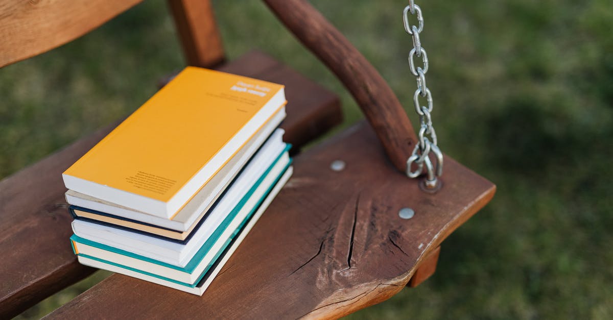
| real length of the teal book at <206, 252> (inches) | 8.0 |
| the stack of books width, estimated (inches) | 5.8 |
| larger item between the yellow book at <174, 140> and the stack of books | stack of books |
